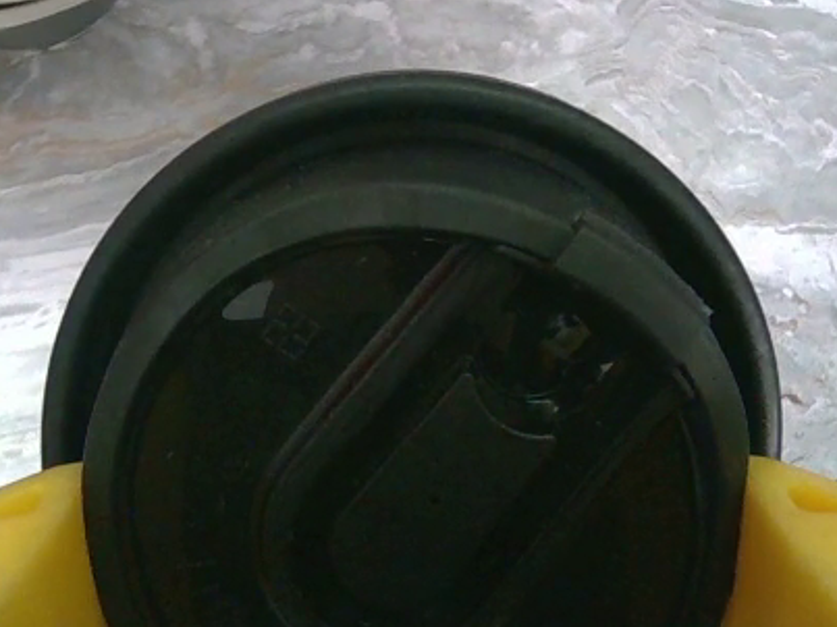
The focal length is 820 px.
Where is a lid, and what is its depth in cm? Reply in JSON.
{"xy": [418, 351], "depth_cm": 7.9}
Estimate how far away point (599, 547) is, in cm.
8.4
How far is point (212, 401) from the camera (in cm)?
8.3
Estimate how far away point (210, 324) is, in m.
0.08
